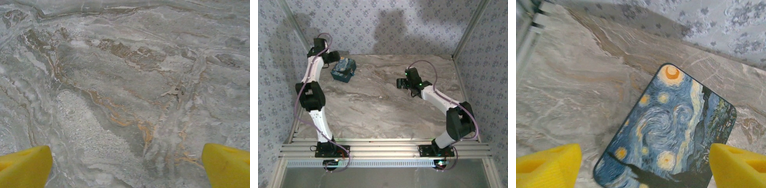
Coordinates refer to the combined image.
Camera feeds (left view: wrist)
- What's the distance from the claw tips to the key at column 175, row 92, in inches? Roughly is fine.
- 7 inches
